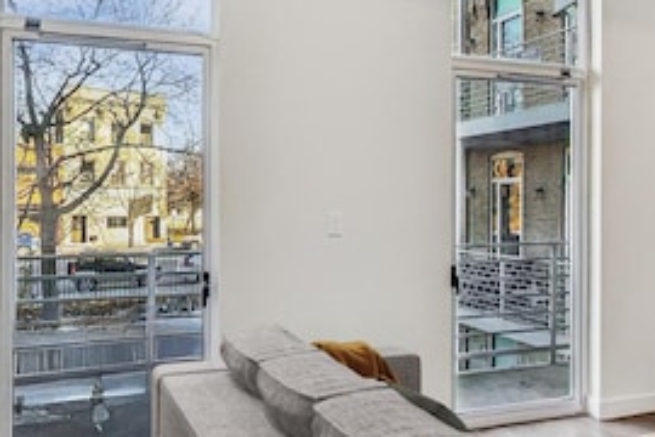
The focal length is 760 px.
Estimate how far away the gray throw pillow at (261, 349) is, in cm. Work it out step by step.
Edges: (236, 381), (296, 334)
Real size ≈ 26.7 cm
Size in pixels = √((296 - 236)² + (381 - 334)²) = 76 px
Depth = focal length · real size / size in pixels = 760 · 26.7 / 76 = 267.0 cm
